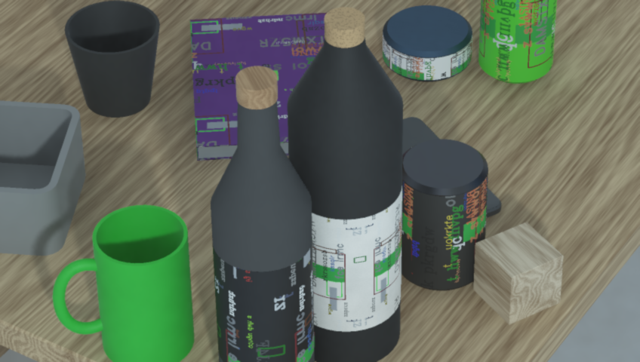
what is distance of the bottle seen at x=262, y=238 to the camera
Reply in plain English.
Its depth is about 5.5 feet.
distance from the can seen at x=427, y=43 to the block seen at x=518, y=273? Reply in plain English.
roughly 1.2 feet
Which one is more distant from the lens: the block seen at x=518, y=273 or the can seen at x=427, y=43? Reply in plain English.
Farther: the can
How far off is the point at x=355, y=338 from whoever took this picture? Reply in plain English.
I'd say 5.9 feet.
What depth would a depth sensor at the camera report for the point at x=255, y=195? Reply in plain English.
Its depth is about 5.4 feet.
Assess if the point at x=492, y=4 is at a larger distance from the camera than the point at x=243, y=345. Return a boolean.
true
